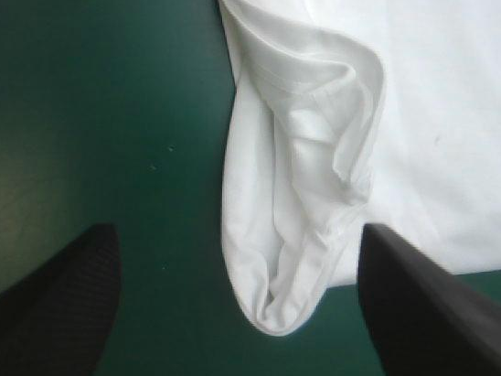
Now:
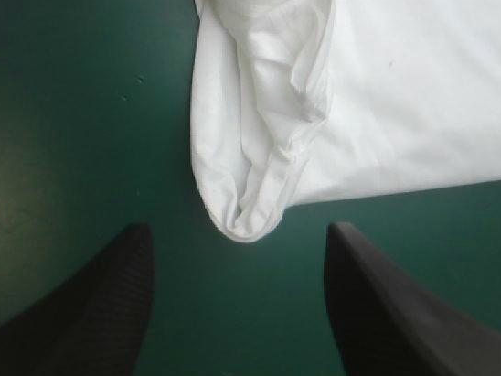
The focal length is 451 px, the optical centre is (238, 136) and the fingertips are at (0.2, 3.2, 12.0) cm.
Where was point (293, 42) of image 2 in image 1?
[336, 121]
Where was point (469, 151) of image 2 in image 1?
out of view
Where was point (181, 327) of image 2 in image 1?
out of view
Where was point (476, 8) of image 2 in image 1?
out of view
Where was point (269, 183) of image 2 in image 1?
[304, 270]
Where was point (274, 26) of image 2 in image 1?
[318, 104]
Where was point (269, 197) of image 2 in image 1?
[303, 286]
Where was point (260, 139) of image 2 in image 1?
[294, 216]
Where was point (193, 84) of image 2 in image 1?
[226, 157]
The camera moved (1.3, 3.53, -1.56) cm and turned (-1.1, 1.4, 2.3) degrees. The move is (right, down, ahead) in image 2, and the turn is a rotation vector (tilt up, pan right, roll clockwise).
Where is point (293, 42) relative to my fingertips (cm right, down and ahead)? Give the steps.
In image 1: (336, 121)
Lens distortion: small
Without the rotation = (336, 121) rotated by (1.1, -1.4, -2.3) degrees = (324, 109)
Disparity in y = 109 - 42 = 67 px
Pixels from centre = 109 - 136 = -27 px
Depth = (focal length * move down - pixels from centre * move ahead) / disparity = (451 * 3.53 - (-27) * (-1.56)) / 67 = (1592.03 - 42.12) / 67 = 1549.91 / 67 = 23.1 cm
Right of the camera = (x - centre x) * depth / focal length = (293 - 238) * 23.1 / 451 = 2.8 cm
Down from the camera = (y - centre y) * depth / focal length = (42 - 136) * 23.1 / 451 = -4.8 cm
Offset = (right, down, depth) - fingertips = (2.8, -4.8, 23.1) - (0.2, 3.2, 12.0) = (2.6, -8.0, 11.1) cm
Between the fingers? no
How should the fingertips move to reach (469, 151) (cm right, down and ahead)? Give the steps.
In image 1: out of view, so can't triangulate
Depth ≈ 27.6 cm
Right of the camera = (x - centre x) * depth / focal length = (469 - 238) * 27.6 / 451 = 14.1 cm
Down from the camera = (y - centre y) * depth / focal length = (151 - 136) * 27.6 / 451 = 0.9 cm
Offset = (right, down, depth) - fingertips = (14.1, 0.9, 27.6) - (0.2, 3.2, 12.0) = (13.9, -2.3, 15.6) cm
Between the fingers? no
